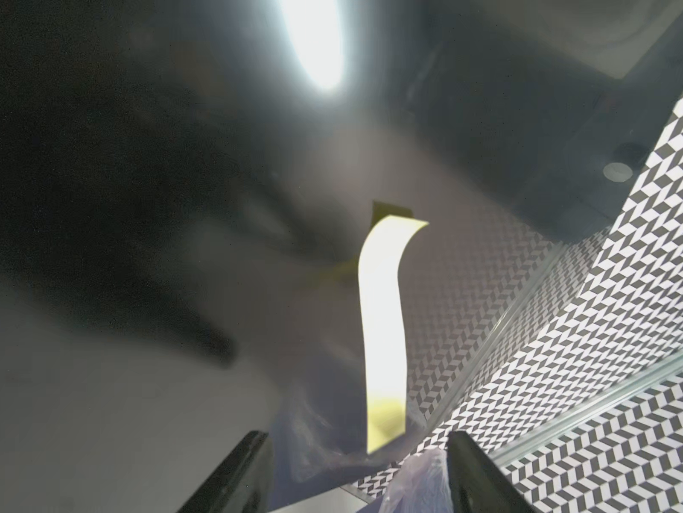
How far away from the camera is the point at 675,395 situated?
678mm

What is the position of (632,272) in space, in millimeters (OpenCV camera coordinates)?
(477, 24, 478)

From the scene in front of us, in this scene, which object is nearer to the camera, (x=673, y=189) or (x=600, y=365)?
(x=673, y=189)

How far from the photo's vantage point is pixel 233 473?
70 mm

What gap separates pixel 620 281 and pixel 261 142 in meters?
0.641

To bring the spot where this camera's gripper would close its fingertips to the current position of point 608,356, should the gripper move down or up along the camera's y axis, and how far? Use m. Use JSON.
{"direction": "down", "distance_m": 0.151}

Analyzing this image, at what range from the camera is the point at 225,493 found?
62 mm

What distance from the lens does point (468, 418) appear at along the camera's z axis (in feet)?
2.019

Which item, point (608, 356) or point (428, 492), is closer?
point (428, 492)

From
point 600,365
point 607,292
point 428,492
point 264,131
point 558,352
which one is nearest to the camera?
point 264,131

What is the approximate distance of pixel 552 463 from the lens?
71.1cm

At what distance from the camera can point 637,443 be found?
0.656m

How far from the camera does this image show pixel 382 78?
0.214 ft

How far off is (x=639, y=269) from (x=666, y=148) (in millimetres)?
224

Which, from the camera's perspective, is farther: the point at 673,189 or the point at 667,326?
the point at 667,326

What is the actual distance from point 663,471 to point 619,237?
0.584 m

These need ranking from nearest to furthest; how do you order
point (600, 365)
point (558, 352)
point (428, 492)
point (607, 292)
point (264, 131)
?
1. point (264, 131)
2. point (428, 492)
3. point (607, 292)
4. point (558, 352)
5. point (600, 365)

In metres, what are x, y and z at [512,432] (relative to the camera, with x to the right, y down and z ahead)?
(0.417, 0.405, 0.695)

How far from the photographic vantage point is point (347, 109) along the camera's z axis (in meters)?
0.065

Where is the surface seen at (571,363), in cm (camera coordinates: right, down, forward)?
(48.2, 21.0, 60.2)

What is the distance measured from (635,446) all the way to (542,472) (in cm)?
20.6

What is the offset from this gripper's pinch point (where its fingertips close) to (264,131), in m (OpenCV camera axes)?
(-0.014, -0.078, -0.033)

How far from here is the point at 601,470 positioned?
658mm

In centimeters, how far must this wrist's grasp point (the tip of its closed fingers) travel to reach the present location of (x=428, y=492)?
37.4

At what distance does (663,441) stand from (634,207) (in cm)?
62.3

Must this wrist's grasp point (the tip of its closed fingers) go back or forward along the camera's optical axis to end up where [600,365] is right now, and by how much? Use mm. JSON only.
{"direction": "forward", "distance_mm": 551}

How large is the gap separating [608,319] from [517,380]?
196 mm
